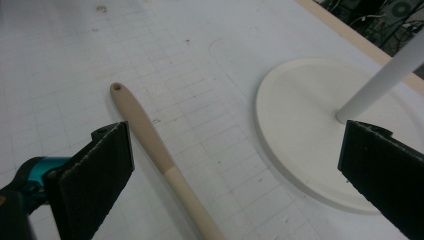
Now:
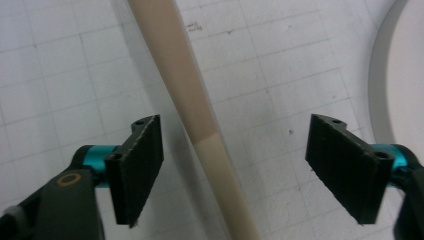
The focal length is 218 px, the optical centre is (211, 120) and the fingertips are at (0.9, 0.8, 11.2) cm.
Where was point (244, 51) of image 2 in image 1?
[185, 127]
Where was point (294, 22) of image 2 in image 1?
[208, 108]
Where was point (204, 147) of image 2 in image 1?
[169, 175]
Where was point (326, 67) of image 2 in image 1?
[230, 125]
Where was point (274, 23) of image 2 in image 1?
[198, 111]
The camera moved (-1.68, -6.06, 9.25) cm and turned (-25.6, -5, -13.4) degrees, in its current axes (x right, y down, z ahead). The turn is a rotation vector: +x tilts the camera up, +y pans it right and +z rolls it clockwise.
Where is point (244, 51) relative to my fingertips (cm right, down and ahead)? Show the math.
In image 1: (185, 127)
Lens distortion: small
Corrected for the turn = (185, 127) rotated by (25.6, 5, 13.4) degrees = (214, 20)
Parallax in y = 20 − 51 = -31 px
Pixels from centre = 20 − 120 = -100 px
Depth = (focal length × move down − pixels from centre × move ahead) / parallax = (218 × (-6.06) − (-100) × 9.25) / (-31) = (-1321.08 − (-925)) / (-31) = -396.08 / (-31) = 12.8 cm
Right of the camera = (x − centre x) × depth / focal length = (244 − 211) × 12.8 / 218 = 1.9 cm
Down from the camera = (y − centre y) × depth / focal length = (51 − 120) × 12.8 / 218 = -4.1 cm
From the fingertips = (right, down, depth) − fingertips = (1.9, -4.1, 12.8) − (0.9, 0.8, 11.2) = (1.0, -4.9, 1.6) cm
Between the fingers? no
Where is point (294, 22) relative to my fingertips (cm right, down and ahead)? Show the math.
In image 1: (208, 108)
Lens distortion: small
Corrected for the turn = (208, 108) rotated by (25.6, 5, 13.4) degrees = (244, 3)
Parallax in x = 244 − 294 = -50 px
Pixels from centre = 244 − 211 = 33 px
Depth = (focal length × move right − pixels from centre × move ahead) / parallax = (218 × (-1.68) − 33 × 9.25) / (-50) = (-366.24 − 305.25) / (-50) = -671.49 / (-50) = 13.4 cm
Right of the camera = (x − centre x) × depth / focal length = (294 − 211) × 13.4 / 218 = 5.1 cm
Down from the camera = (y − centre y) × depth / focal length = (22 − 120) × 13.4 / 218 = -6.0 cm
From the fingertips = (right, down, depth) − fingertips = (5.1, -6.0, 13.4) − (0.9, 0.8, 11.2) = (4.2, -6.8, 2.2) cm
Between the fingers? no
